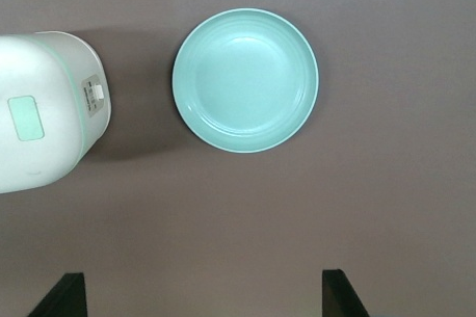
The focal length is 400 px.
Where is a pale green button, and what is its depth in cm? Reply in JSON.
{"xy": [24, 111], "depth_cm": 39.0}
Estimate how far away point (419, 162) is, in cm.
60.9
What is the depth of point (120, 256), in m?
0.649
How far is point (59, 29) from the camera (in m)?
0.547
